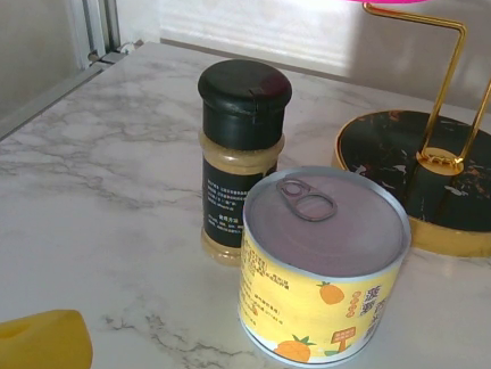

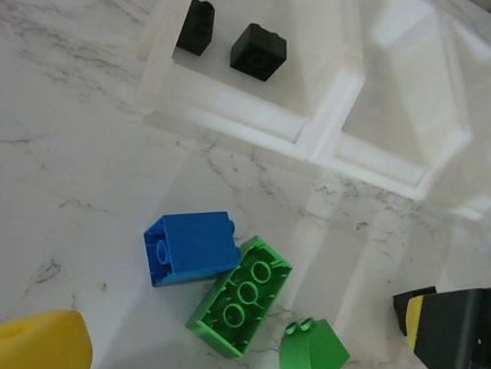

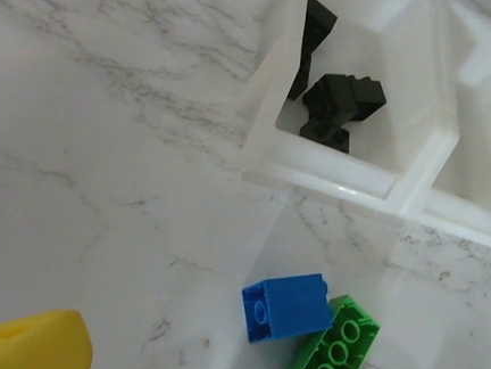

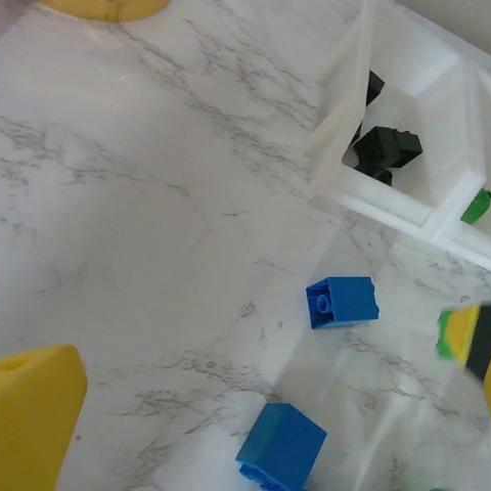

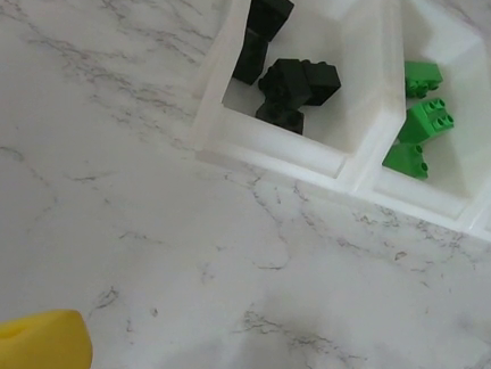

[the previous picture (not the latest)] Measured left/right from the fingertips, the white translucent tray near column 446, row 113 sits 5.8 inches right.
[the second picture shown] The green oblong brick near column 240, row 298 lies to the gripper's left.
